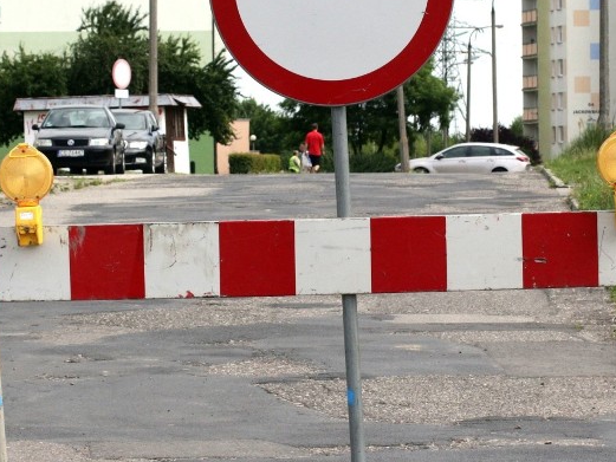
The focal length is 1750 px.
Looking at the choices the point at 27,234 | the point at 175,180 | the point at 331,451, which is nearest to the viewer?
the point at 27,234

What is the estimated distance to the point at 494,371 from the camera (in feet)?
30.1

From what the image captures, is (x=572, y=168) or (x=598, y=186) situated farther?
(x=572, y=168)

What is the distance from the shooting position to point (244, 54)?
5.26 metres

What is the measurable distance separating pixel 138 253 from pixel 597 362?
187 inches

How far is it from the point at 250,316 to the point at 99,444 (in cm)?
494

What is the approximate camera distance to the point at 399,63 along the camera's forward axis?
5278 mm

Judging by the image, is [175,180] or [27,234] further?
[175,180]

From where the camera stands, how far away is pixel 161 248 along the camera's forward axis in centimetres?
531

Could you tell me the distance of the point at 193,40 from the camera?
7883 centimetres

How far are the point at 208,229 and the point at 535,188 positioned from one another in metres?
21.4

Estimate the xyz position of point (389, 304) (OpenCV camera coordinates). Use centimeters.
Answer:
(59, 53, 1278)

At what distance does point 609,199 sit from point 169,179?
14.7 m

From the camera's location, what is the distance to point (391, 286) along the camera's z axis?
5255mm

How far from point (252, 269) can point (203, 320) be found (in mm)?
6441

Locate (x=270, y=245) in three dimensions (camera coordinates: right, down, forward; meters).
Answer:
(-0.11, 0.04, 5.30)

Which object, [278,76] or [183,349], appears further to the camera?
[183,349]

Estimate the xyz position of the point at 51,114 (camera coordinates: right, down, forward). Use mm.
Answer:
(-5763, -2631, 39556)

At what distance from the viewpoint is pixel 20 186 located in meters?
5.19

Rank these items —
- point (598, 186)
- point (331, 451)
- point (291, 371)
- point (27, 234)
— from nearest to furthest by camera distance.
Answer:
point (27, 234)
point (331, 451)
point (291, 371)
point (598, 186)

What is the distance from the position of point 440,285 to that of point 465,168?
57.3 m

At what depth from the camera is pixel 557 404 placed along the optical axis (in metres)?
8.04

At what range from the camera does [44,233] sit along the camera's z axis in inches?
209
